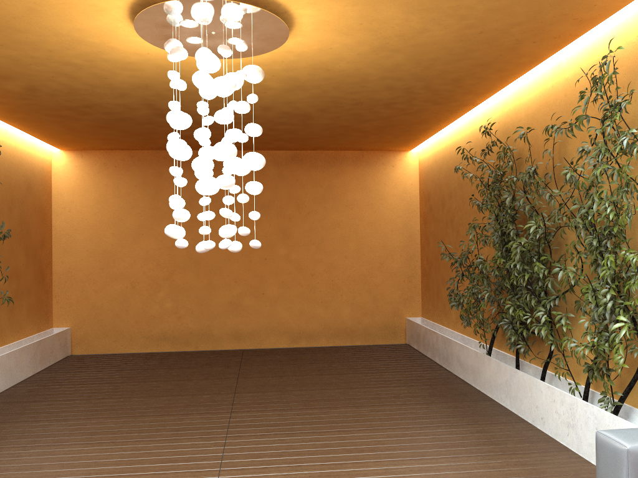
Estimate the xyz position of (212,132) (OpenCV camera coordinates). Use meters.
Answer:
(-1.37, -1.36, 7.09)

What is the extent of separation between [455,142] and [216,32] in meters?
4.13

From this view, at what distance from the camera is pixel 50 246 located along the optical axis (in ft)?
26.2

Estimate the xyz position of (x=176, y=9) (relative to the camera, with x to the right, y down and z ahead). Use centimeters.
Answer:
(-85, -137, 329)

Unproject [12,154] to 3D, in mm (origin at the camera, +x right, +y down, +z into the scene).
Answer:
(-3782, -1048, 6809)

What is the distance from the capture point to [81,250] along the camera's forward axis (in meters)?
8.10

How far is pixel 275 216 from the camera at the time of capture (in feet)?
27.5

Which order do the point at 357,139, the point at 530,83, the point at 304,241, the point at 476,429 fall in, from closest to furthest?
the point at 476,429 → the point at 530,83 → the point at 357,139 → the point at 304,241

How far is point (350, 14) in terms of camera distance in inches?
141

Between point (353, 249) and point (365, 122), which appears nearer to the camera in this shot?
point (365, 122)

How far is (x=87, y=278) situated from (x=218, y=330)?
2052 millimetres

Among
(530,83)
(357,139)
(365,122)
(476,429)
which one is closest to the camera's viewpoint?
(476,429)

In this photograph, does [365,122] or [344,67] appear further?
[365,122]

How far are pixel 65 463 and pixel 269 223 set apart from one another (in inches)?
196

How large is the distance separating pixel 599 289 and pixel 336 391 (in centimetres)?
292

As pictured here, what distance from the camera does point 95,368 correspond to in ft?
23.1

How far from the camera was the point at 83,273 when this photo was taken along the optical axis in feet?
26.6

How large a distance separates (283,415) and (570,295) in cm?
263

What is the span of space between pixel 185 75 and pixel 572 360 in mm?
3971

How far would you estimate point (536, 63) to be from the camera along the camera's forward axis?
4595 mm

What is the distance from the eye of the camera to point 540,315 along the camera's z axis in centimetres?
420

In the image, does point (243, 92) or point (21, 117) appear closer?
point (243, 92)

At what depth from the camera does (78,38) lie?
3.89 meters
